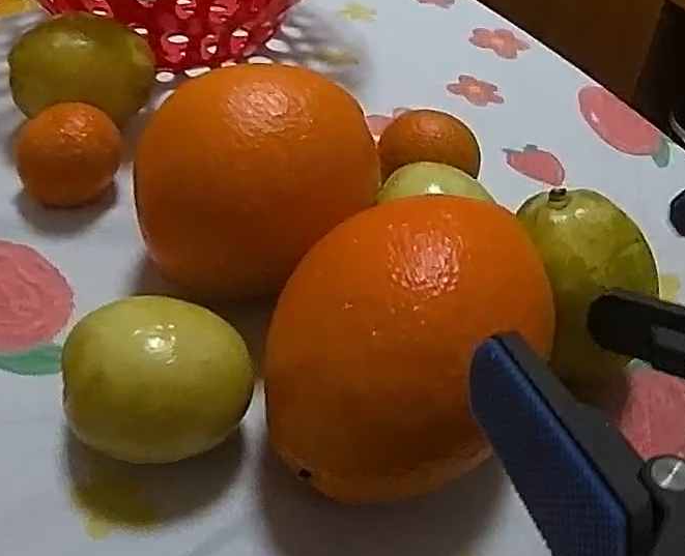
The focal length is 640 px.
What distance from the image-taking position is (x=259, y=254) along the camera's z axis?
19.9 cm

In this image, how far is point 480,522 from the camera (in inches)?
7.56

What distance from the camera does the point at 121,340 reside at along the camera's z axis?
0.162 m

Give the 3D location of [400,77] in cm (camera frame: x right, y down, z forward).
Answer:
(3.8, -12.0, 37.4)

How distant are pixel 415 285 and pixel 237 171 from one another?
6.9 cm

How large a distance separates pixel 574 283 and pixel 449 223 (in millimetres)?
58

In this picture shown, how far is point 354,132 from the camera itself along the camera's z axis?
207 millimetres

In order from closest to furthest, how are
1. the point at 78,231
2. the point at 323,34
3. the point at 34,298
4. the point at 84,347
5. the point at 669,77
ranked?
the point at 84,347 → the point at 34,298 → the point at 78,231 → the point at 323,34 → the point at 669,77

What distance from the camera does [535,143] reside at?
1.130 ft

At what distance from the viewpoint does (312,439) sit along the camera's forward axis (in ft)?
0.514

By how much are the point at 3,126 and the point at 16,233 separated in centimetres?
8.5

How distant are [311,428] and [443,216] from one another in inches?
2.49

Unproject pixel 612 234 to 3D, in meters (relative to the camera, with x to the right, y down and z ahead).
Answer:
(0.090, -0.010, 0.196)

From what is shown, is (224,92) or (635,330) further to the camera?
(224,92)

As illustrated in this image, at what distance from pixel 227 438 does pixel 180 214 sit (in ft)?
0.241

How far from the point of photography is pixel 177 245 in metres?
0.199

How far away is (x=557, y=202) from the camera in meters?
0.206

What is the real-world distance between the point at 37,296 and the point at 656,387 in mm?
246

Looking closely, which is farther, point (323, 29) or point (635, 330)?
point (323, 29)

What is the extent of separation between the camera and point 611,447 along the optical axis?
3.38 inches

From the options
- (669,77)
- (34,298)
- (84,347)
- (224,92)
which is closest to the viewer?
(84,347)

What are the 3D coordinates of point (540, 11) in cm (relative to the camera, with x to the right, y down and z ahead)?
(56.0, -67.6, 154.9)

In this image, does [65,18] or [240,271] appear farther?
[65,18]
